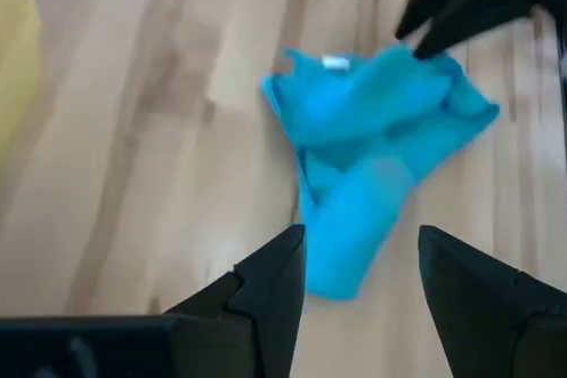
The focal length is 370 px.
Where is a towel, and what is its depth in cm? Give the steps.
Pixel: (372, 149)
Edge pixels: (263, 82), (407, 197)
Size in pixels = sqrt((407 - 263)**2 + (197 - 82)**2) = 184 px
True size ~ 14.7 cm
Distance = focal length * true size / size in pixels = 370 * 14.7 / 184 = 29.6 cm
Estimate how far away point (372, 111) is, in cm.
31.5
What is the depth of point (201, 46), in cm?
29.1
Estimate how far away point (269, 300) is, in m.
0.07
